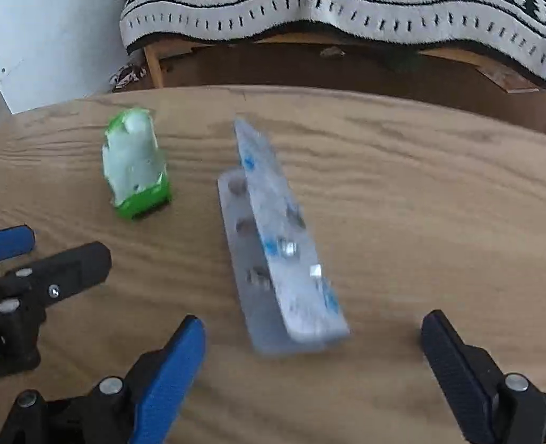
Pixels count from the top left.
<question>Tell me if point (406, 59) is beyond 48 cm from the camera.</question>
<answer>Yes.</answer>
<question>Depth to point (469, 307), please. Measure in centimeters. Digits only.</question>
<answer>11.4</answer>
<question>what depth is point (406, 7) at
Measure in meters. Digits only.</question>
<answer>0.560</answer>
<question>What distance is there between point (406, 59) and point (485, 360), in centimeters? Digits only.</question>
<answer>126.3</answer>
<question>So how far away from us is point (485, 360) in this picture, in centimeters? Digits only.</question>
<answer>7.1</answer>
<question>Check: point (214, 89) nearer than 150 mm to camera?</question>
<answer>No.</answer>
